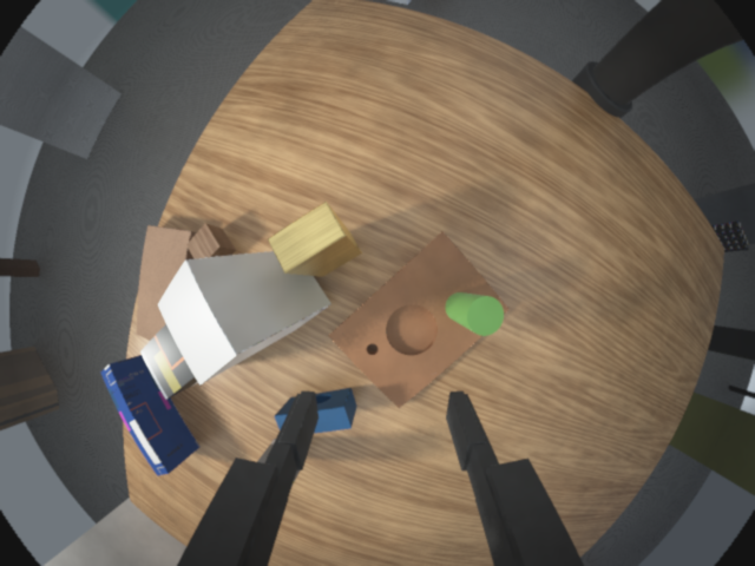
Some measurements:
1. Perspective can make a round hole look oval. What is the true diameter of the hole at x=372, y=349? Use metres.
0.010
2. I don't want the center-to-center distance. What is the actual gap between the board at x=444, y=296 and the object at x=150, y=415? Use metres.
0.233
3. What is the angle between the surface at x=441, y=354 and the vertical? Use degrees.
90
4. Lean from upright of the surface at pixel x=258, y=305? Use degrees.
15
